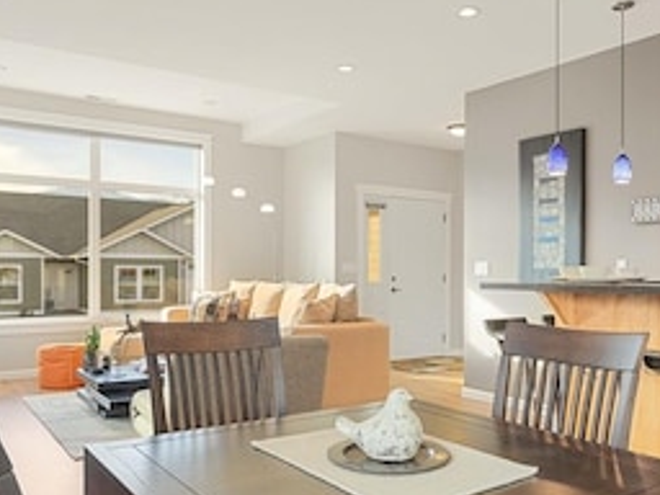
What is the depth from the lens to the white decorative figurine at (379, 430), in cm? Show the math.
Edges: (340, 435), (413, 397)
Physical size across the line of sight ≈ 16.6 cm
Apparent size = √((413 - 340)² + (435 - 397)²) = 82 px
Focal length ≈ 650 px
Distance from the camera = focal length · physical size / apparent size = 650 · 16.6 / 82 = 131.6 cm
